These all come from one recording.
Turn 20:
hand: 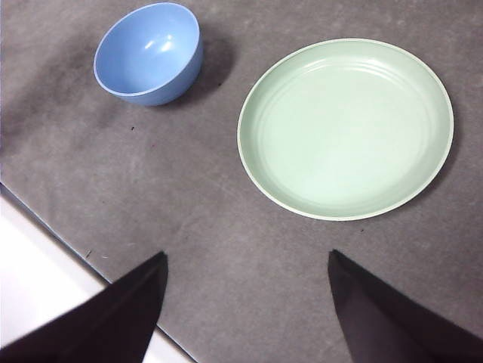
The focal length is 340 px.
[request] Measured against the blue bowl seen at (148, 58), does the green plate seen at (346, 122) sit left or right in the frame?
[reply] right
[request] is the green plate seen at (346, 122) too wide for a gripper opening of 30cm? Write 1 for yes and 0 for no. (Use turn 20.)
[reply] 0
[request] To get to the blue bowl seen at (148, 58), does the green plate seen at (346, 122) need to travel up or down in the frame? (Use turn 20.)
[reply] up
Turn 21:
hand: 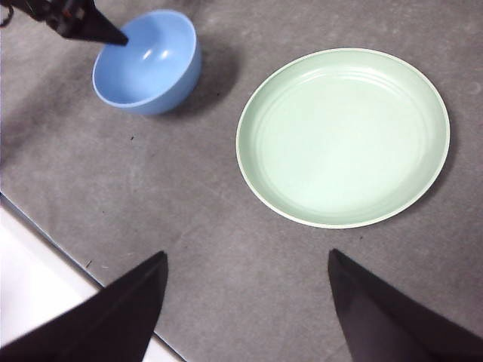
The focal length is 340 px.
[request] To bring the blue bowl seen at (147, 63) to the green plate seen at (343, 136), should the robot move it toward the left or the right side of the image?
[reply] right
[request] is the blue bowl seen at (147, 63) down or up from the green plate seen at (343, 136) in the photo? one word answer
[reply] up
